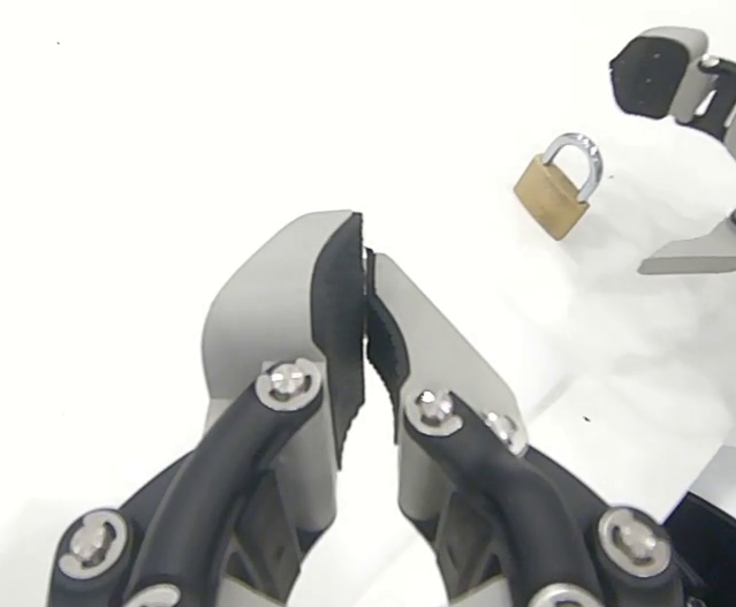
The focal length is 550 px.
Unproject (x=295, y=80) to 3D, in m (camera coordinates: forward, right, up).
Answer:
(0.361, -0.049, 0.150)

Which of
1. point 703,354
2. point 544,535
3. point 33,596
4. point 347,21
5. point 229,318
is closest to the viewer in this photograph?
point 544,535

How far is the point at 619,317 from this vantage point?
32.2cm

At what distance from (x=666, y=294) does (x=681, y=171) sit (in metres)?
0.12

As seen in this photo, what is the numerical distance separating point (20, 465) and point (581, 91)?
432 mm

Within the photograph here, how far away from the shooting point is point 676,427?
0.29 m

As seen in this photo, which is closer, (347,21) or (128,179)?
(128,179)

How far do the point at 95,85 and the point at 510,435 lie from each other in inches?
13.43

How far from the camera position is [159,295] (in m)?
0.27

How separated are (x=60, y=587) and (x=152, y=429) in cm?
18.3

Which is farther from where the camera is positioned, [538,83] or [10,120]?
[538,83]

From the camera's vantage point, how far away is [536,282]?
322 millimetres

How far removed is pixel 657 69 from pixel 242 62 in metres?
0.26

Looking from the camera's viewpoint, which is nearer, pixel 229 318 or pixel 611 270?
pixel 229 318

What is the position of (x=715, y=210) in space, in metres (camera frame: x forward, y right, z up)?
(0.385, 0.254, 0.067)

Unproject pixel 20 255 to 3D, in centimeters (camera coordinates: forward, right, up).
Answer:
(26.9, -17.1, 2.4)

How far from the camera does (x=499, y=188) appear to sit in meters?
0.35

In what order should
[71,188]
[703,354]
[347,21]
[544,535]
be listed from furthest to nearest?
[347,21]
[703,354]
[71,188]
[544,535]

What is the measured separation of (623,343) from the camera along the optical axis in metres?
0.31

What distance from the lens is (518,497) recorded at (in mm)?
74

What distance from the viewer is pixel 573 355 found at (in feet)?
0.99

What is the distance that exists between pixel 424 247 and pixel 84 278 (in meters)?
0.18

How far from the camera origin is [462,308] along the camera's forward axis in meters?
0.30
